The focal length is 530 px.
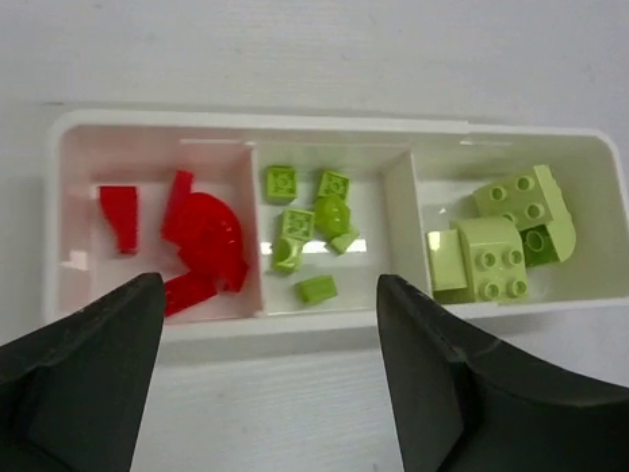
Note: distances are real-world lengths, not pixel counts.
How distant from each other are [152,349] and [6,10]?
24.3cm

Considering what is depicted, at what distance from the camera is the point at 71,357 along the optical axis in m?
0.088

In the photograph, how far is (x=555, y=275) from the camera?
0.337 m

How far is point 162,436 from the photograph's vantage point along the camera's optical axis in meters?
0.258

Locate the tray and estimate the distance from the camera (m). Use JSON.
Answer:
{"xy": [336, 129], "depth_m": 0.251}

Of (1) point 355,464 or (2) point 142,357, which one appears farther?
(1) point 355,464

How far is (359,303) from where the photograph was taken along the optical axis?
0.978 feet

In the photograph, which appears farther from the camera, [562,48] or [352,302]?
[562,48]

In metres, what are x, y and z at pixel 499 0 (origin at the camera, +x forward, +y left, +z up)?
(0.382, -0.134, 0.170)

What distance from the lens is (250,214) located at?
10.33 inches

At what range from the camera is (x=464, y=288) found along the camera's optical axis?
28.3 centimetres

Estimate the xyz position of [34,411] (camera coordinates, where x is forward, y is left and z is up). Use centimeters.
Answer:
(7.5, 4.1, -2.5)

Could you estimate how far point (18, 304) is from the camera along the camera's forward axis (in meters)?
0.251

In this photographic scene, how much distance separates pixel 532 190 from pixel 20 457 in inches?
10.93

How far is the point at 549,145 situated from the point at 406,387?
233mm

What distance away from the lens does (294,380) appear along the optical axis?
0.928 feet

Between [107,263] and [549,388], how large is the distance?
0.236m

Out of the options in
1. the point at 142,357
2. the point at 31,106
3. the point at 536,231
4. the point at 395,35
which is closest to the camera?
the point at 142,357
